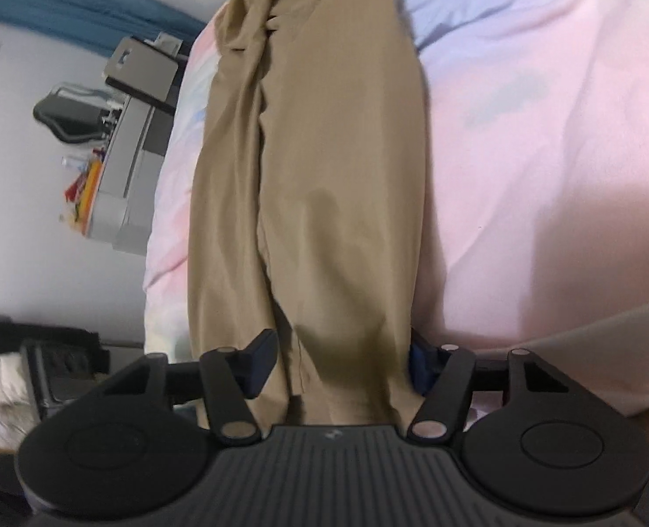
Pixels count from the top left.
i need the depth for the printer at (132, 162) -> 114.7 centimetres.
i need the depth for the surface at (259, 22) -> 30.3 centimetres.
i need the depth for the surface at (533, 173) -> 11.6 centimetres.
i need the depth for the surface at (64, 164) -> 108.0 centimetres.
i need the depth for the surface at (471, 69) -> 14.3 centimetres.
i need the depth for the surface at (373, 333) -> 13.6 centimetres.
